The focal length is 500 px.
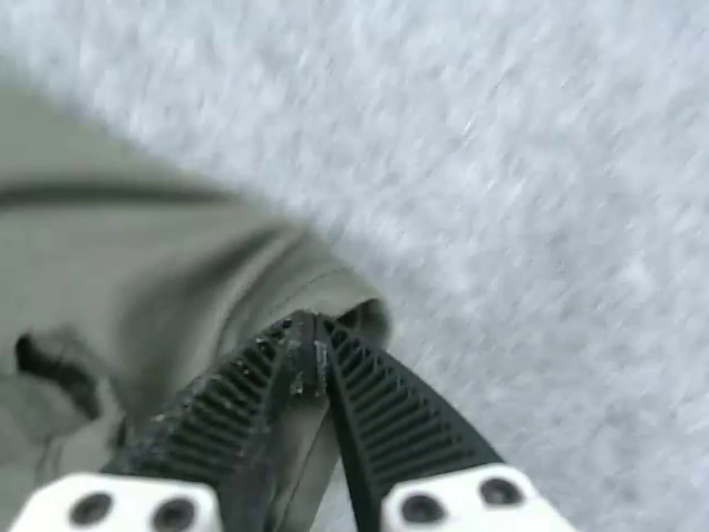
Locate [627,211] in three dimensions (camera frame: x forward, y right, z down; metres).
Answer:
(0.196, 0.105, -0.021)

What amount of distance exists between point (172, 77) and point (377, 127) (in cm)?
6.6

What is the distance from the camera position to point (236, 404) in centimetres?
9.8

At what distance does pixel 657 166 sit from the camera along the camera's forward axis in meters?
0.197

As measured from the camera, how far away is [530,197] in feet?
0.609

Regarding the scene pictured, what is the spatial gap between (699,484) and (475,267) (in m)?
0.147

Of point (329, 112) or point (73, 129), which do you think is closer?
point (73, 129)

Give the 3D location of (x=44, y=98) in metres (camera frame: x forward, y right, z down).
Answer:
(0.146, -0.090, -0.049)

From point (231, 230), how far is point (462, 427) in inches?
3.42

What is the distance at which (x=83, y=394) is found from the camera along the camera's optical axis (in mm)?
143

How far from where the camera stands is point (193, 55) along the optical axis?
0.153 m

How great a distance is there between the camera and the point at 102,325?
0.140 meters

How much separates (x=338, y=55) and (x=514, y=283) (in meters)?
0.102

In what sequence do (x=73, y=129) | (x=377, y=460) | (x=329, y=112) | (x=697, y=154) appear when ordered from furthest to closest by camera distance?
(x=697, y=154), (x=329, y=112), (x=73, y=129), (x=377, y=460)

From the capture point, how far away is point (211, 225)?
0.146 metres

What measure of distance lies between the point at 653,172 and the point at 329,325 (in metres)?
0.149

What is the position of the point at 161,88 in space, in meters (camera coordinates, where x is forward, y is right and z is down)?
(0.152, -0.058, -0.053)

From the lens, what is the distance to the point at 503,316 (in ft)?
0.619

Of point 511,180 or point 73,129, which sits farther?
point 511,180

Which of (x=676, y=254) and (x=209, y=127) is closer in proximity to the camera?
(x=209, y=127)

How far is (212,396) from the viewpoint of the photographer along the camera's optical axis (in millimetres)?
98

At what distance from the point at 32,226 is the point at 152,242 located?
3.2 centimetres

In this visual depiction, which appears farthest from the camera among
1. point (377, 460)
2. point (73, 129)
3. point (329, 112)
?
point (329, 112)
